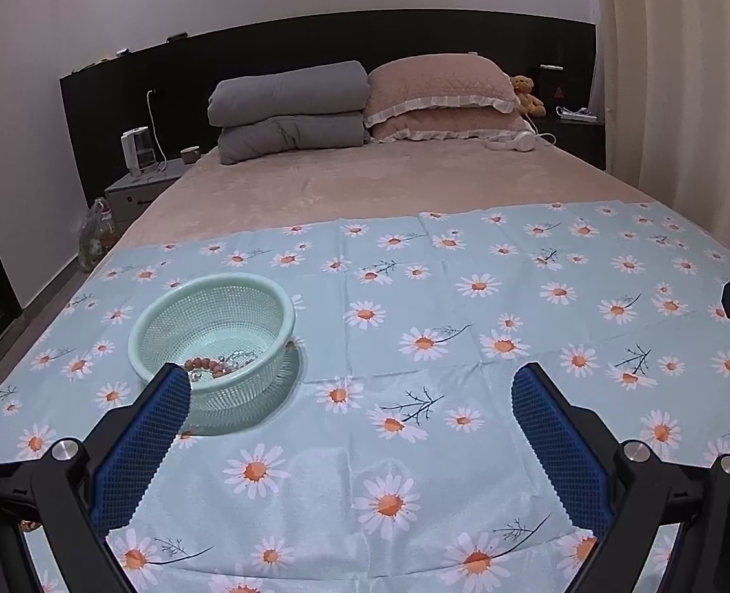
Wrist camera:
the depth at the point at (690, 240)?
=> 687 millimetres, roughly.
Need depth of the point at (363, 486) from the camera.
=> It's about 345 millimetres away.
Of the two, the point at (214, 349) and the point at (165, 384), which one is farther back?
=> The point at (214, 349) is deeper.
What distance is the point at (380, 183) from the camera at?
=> Close to 1077 millimetres.
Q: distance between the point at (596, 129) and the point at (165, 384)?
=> Around 2121 millimetres.
